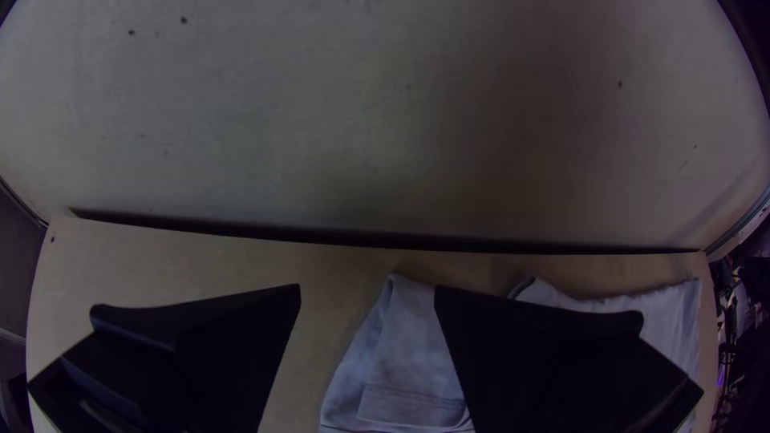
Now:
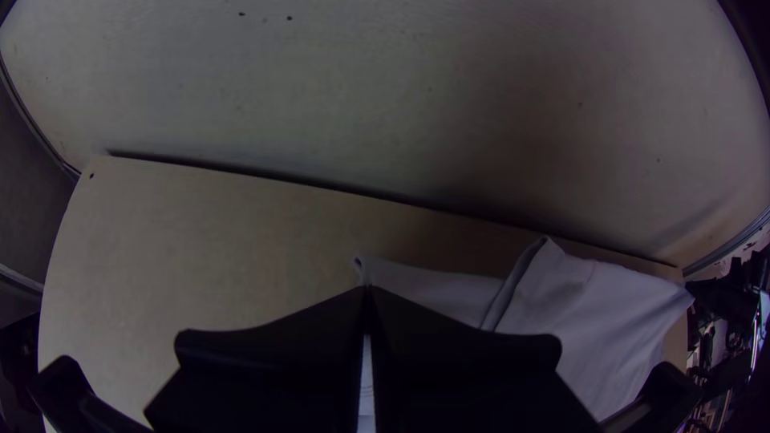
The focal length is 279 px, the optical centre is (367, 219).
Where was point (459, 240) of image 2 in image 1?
[472, 287]
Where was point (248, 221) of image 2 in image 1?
[198, 294]
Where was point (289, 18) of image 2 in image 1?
[183, 23]
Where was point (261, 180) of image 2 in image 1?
[210, 239]
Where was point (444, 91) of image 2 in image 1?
[429, 87]
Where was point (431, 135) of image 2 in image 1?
[419, 154]
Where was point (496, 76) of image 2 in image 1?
[503, 53]
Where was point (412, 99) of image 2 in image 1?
[382, 105]
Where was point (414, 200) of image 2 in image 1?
[410, 238]
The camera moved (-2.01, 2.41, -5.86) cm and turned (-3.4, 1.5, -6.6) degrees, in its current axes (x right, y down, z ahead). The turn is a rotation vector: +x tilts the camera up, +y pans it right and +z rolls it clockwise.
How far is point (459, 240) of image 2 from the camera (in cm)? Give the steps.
In image 1: (472, 287)
Lens distortion: too large to triangulate
Depth ≈ 23.8 cm
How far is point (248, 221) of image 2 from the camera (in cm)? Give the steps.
In image 1: (198, 294)
Lens distortion: too large to triangulate
Depth ≈ 20.3 cm
